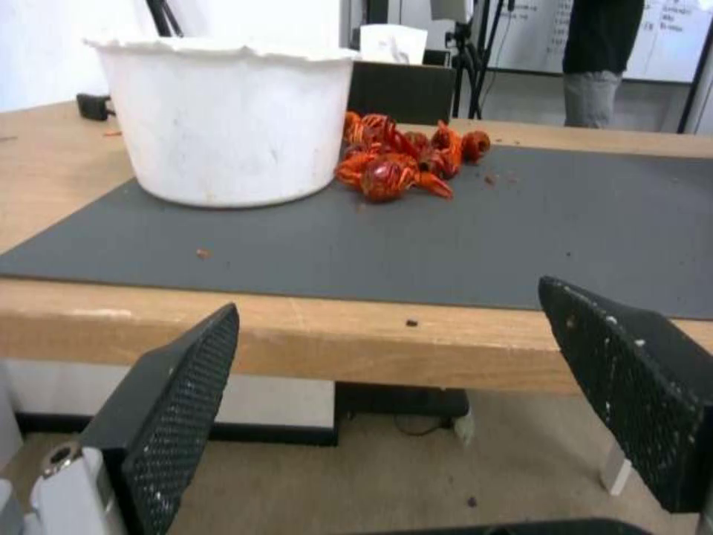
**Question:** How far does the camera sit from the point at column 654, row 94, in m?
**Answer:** 2.709 m

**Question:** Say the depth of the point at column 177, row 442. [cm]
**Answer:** 8.2 cm

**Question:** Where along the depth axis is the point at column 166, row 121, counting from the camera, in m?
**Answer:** 0.246 m

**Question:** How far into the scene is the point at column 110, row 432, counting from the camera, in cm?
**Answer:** 7.0 cm

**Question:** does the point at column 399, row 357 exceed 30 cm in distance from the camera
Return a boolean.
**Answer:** false

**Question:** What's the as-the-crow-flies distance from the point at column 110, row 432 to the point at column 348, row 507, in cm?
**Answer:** 102.3 cm

